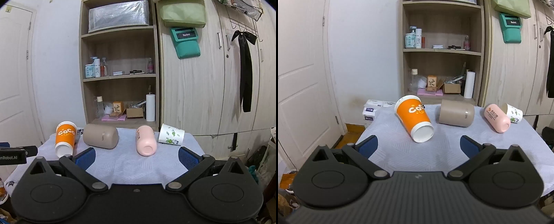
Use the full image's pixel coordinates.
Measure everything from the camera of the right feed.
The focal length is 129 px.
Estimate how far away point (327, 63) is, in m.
1.01
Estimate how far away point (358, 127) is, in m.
1.39
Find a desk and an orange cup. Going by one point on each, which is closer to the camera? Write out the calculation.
Desk: pixel (398, 155), depth ≈ 27.8 cm
Orange cup: pixel (414, 118), depth ≈ 31.9 cm
Depths: 27.8 < 31.9
Answer: desk
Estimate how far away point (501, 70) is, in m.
0.59
